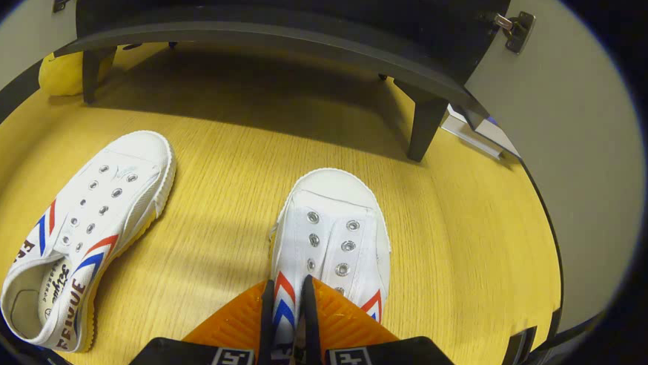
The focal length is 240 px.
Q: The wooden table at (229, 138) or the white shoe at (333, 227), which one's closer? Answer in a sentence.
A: In this photo, of the white shoe at (333, 227) and the wooden table at (229, 138), the one closer to the camera is the white shoe.
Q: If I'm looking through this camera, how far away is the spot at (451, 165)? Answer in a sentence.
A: The camera sees the spot at (451, 165) at a depth of 31 centimetres.
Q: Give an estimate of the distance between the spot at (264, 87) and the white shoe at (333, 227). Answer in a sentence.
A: In the real scene, the spot at (264, 87) and the white shoe at (333, 227) are separated by 24 centimetres, point to point.
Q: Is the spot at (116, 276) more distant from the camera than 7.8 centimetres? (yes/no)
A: Yes
